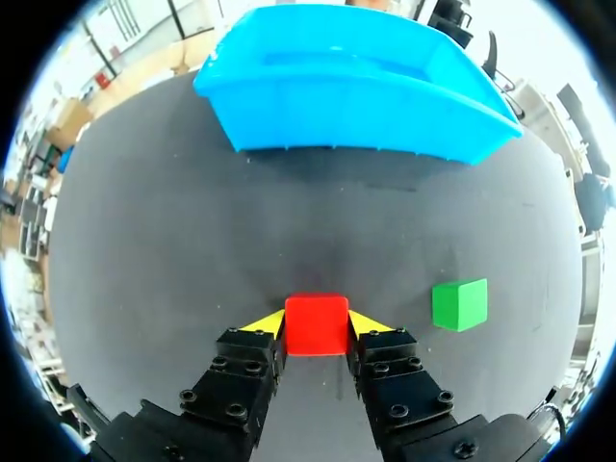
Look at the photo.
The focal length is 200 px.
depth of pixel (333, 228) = 128 mm.
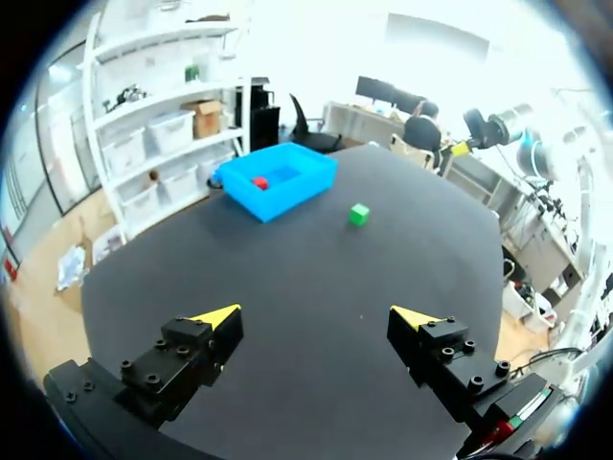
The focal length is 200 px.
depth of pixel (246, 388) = 173 mm.
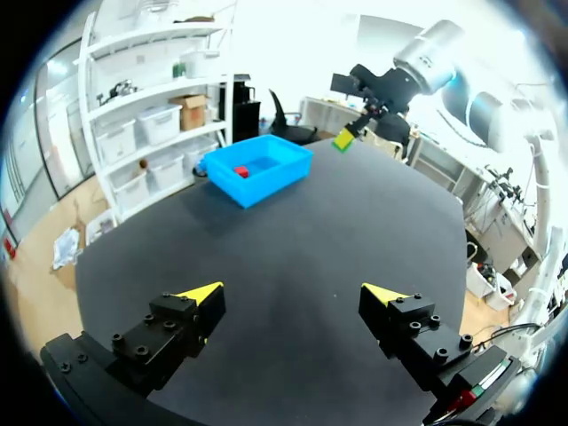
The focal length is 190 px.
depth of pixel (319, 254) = 323 mm.
